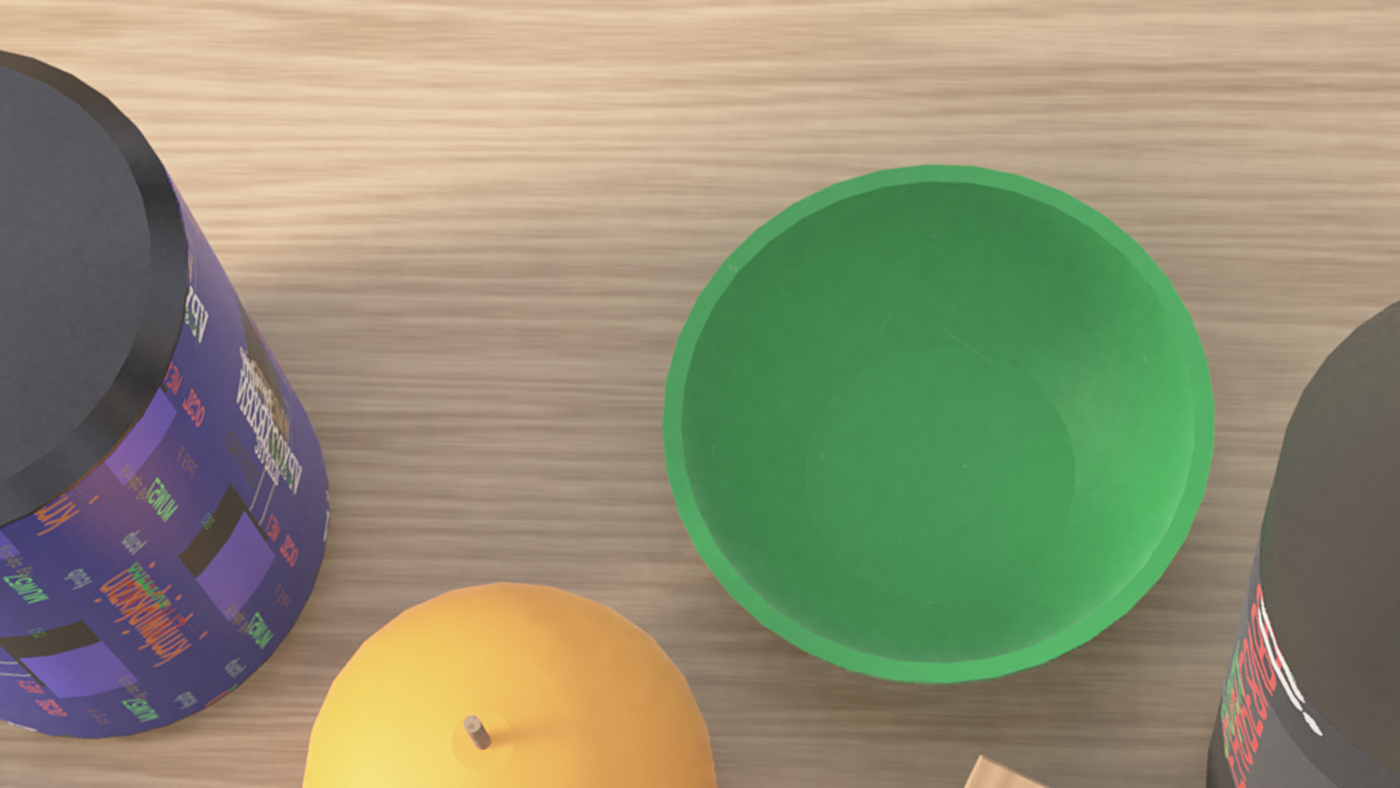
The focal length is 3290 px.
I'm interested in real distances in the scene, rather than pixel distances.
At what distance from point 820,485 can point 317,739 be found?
97 millimetres

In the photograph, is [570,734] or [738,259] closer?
[570,734]

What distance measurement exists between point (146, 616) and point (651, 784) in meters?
0.08

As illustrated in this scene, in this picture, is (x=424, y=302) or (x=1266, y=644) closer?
(x=1266, y=644)

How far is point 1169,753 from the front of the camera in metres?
0.52

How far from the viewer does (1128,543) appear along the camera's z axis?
1.696ft

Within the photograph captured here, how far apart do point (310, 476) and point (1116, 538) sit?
129 millimetres

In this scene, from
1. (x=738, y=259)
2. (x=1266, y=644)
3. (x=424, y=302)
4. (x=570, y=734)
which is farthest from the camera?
(x=424, y=302)

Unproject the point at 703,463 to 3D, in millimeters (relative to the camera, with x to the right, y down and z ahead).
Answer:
(1, 11, 520)

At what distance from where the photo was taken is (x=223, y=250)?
0.56 meters

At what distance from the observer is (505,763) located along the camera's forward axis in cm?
46.9

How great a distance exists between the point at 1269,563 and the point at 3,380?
16.8cm

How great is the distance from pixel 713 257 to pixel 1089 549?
0.08 meters

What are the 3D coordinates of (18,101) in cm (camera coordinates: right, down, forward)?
(-9.4, -4.0, 45.3)

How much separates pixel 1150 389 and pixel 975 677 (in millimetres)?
60

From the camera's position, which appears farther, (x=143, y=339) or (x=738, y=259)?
(x=738, y=259)

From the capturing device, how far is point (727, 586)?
50.3 centimetres

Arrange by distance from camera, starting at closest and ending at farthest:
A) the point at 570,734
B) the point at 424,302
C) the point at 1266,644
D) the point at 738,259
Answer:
the point at 1266,644
the point at 570,734
the point at 738,259
the point at 424,302

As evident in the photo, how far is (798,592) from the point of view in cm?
52.2

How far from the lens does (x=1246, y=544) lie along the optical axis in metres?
0.53

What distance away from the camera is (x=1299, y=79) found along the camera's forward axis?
558 millimetres

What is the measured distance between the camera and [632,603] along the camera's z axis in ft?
1.76

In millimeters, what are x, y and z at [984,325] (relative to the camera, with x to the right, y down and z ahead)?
(47, -11, 541)
